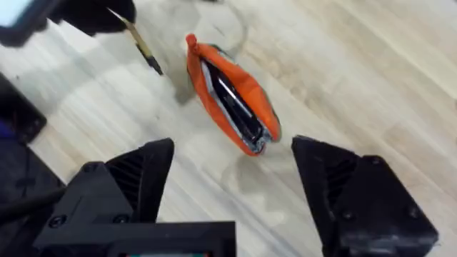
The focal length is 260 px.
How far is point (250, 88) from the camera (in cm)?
43.1
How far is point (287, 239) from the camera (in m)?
0.496
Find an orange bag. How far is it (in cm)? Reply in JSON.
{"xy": [230, 93], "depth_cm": 46.0}
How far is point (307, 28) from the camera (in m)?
0.497
